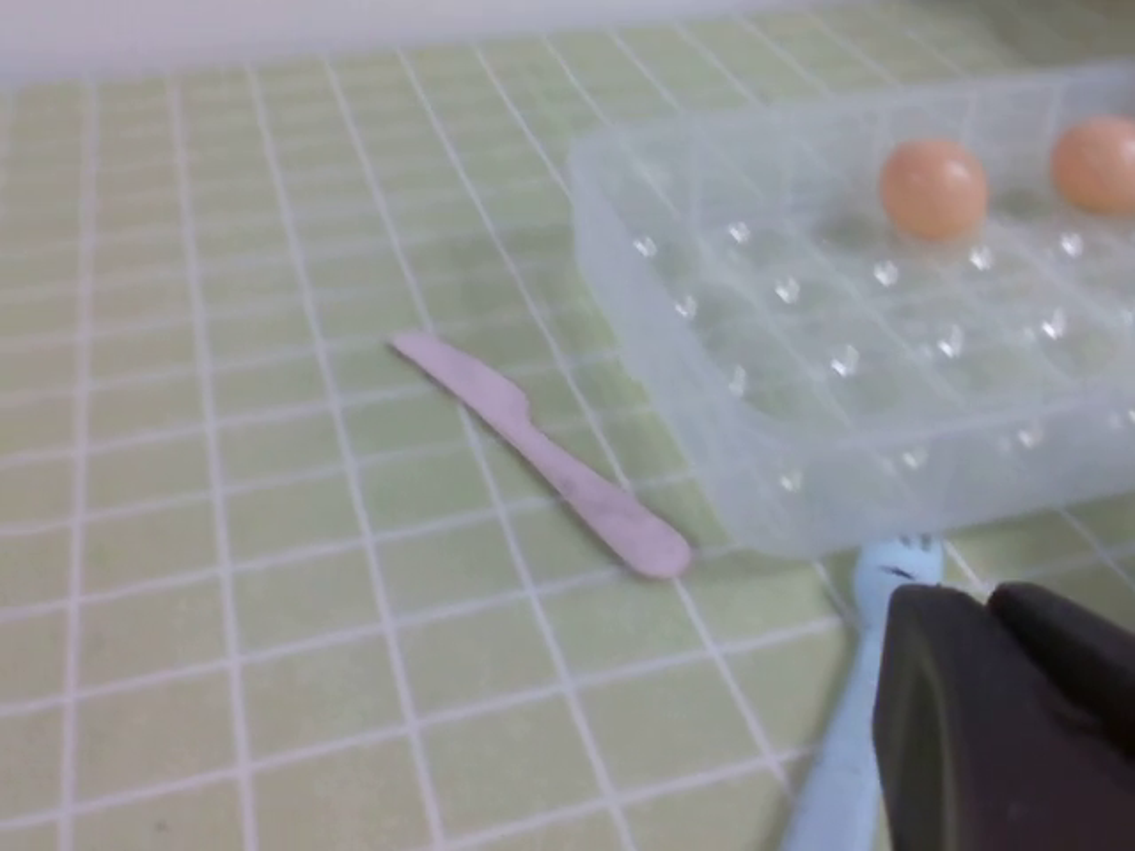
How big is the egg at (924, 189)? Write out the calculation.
Real size ≈ 4.8 cm
Endpoints: (880, 189), (986, 189)
Size in the image = 986 − 880 = 106 px
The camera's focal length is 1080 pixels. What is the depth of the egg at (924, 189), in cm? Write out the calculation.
Distance from the camera = focal length × real size ÷ size in the image = 1080 × 4.8 ÷ 106 = 48.9 cm
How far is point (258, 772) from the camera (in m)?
0.307
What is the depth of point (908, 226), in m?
0.521
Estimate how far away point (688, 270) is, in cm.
50.6
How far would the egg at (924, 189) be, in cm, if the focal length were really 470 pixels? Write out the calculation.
Distance from the camera = focal length × real size ÷ size in the image = 470 × 4.8 ÷ 106 = 21.3 cm
